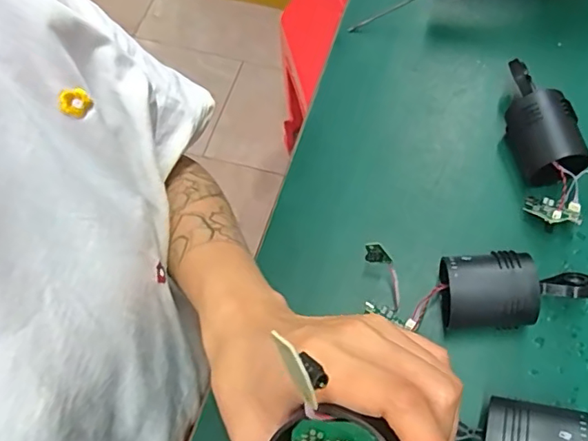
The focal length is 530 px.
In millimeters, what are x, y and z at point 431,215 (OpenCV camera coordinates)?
(120, -5, 439)

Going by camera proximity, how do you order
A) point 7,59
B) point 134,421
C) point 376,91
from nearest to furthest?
point 7,59 → point 134,421 → point 376,91

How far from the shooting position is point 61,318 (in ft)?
0.882

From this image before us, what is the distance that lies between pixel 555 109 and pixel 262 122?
102.9cm

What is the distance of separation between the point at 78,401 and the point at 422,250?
25.8 centimetres

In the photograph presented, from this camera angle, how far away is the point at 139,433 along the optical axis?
347 mm

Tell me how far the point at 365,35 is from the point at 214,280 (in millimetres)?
326

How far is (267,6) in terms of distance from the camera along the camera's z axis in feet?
5.106

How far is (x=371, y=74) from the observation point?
50.0cm

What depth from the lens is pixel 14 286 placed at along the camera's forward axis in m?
0.254

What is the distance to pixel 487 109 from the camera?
47.3cm

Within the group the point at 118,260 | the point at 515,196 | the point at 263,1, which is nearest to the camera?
the point at 118,260

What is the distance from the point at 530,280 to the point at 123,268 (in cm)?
25.8

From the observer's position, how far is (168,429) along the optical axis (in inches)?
14.79

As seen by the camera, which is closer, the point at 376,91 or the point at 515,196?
the point at 515,196

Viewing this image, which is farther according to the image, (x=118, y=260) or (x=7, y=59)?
(x=118, y=260)

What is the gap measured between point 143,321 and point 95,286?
0.139ft

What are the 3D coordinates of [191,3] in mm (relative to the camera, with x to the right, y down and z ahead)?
(-283, -647, 1658)

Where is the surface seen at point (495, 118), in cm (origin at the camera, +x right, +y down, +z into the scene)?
(19.3, -9.7, 47.2)

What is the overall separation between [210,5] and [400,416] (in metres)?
1.641

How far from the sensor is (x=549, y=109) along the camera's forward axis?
0.402m

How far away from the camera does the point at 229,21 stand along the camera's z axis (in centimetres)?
161.1

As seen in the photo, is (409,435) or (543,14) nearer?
(409,435)
